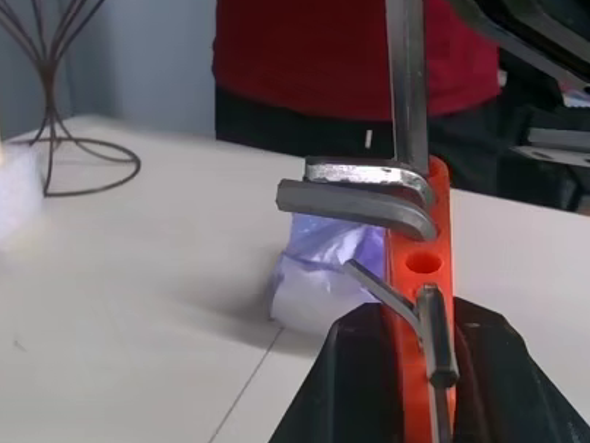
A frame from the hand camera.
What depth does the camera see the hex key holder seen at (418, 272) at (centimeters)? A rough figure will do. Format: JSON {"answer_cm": 8}
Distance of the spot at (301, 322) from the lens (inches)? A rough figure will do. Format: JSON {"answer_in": 15}
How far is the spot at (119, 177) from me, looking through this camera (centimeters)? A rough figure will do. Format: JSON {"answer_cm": 60}
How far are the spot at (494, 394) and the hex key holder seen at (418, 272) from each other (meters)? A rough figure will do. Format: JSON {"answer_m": 0.02}
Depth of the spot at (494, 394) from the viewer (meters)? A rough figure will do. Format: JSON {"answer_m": 0.06}
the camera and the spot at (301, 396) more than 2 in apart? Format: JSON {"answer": true}
